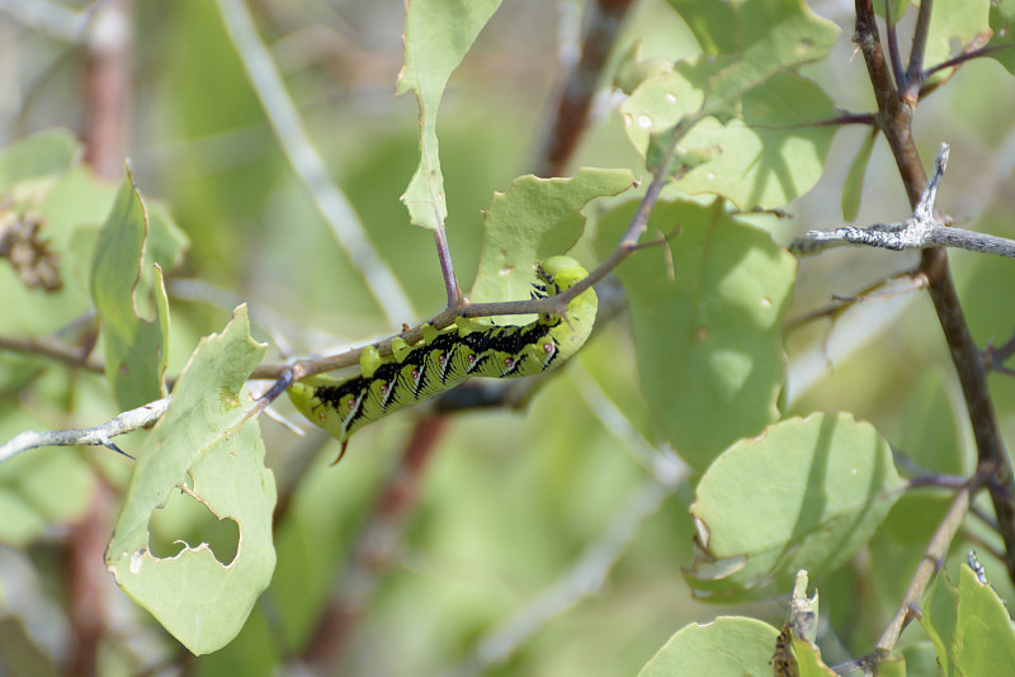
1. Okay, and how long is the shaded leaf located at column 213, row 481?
Approximately 0.066 meters.
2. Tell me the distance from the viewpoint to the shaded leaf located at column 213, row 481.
Approximately 0.225 meters.
